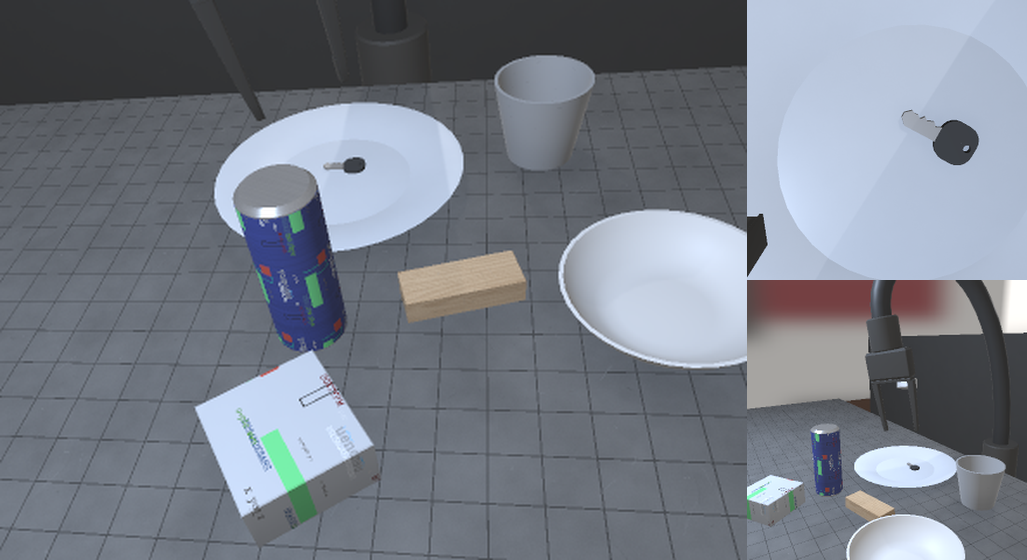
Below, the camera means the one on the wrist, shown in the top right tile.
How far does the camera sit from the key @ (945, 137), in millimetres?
177 millimetres

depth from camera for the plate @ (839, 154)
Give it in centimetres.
17.9 centimetres

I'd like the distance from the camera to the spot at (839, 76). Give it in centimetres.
17.0 centimetres

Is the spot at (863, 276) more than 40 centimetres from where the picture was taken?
no

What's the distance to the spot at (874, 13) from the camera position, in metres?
0.162 metres

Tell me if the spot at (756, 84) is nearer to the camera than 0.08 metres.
no

